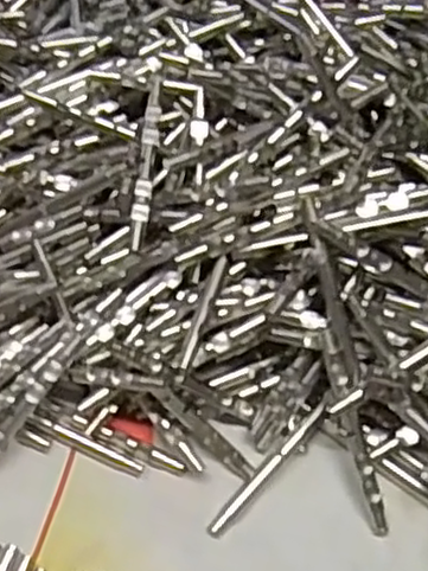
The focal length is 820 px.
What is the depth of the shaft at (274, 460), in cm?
27.8
